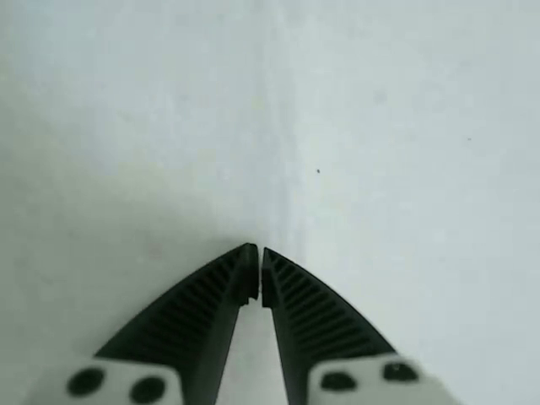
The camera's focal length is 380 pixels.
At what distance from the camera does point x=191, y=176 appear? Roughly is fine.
12 cm
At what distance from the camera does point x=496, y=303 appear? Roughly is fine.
15 cm
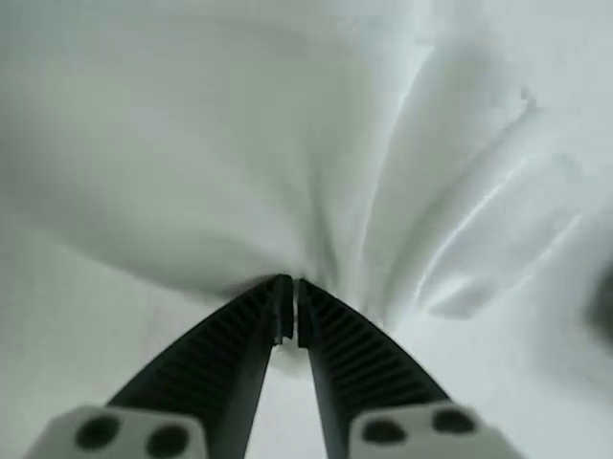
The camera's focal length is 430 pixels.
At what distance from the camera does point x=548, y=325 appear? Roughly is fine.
14 cm
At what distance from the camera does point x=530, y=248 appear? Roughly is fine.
13 cm
